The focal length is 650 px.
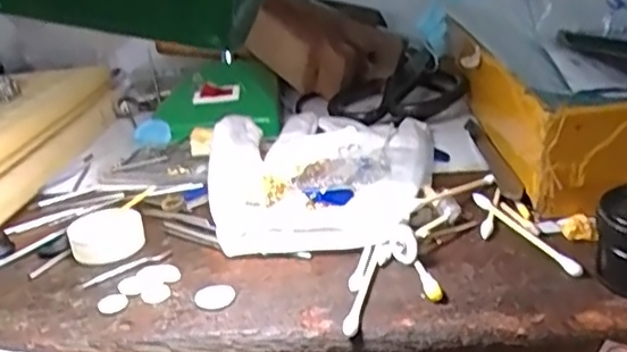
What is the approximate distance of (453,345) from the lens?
0.719ft

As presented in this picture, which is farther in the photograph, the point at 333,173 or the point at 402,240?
the point at 333,173

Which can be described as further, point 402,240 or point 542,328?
point 402,240

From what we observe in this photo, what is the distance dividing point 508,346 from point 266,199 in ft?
0.478

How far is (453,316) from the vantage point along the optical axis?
22.9 cm

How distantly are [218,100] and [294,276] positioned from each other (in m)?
0.219

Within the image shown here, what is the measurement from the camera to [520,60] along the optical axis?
395 millimetres

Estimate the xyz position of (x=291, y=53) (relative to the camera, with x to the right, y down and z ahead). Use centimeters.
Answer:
(-1.9, -10.7, 57.5)

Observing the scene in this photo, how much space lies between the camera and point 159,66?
0.557 m

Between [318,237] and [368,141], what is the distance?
10.3 centimetres

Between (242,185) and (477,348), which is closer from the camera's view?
(477,348)

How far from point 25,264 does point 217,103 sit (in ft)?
0.633

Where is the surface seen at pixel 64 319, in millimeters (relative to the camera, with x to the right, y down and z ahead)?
(-95, 55, 250)

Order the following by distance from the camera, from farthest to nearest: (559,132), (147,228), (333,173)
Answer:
(333,173) > (147,228) > (559,132)

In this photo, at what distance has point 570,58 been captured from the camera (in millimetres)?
384

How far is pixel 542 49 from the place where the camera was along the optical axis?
16.02 inches

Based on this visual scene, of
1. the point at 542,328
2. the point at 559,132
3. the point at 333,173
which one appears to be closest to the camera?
the point at 542,328

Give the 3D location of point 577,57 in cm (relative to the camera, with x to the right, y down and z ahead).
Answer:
(15.5, -6.9, 38.3)

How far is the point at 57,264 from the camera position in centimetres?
29.1

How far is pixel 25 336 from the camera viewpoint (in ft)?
0.784

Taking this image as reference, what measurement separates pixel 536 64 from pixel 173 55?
305mm

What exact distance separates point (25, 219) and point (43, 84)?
16.6cm

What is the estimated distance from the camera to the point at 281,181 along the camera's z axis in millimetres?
344
